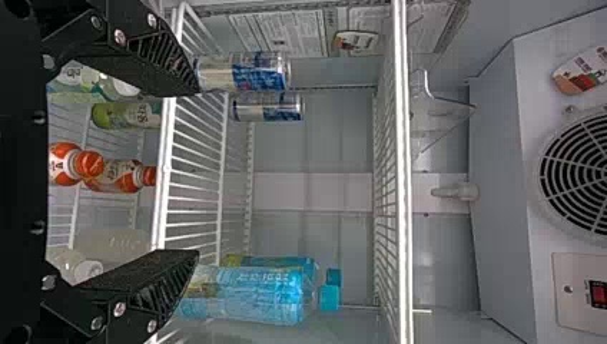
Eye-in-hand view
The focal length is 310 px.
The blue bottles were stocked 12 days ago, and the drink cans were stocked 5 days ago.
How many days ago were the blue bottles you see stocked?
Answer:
The blue bottles were stocked 12 days ago.
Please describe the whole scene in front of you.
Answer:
I'm looking into a refrigerated cabinet that appears turned on its side, with white wire shelves holding cans and bottles of several colours. My black gripper fingers reach in from the left. On the right there is a pale housing with a round black fan grille and a small panel with a red display.
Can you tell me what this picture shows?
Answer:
It shows the inside of a refrigerated cabinet, seen sideways, with drinks on white wire shelves and my gripper at the left edge.
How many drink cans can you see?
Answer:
I can see two drink cans.
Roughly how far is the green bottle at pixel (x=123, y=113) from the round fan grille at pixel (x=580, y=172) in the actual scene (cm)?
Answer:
73.7
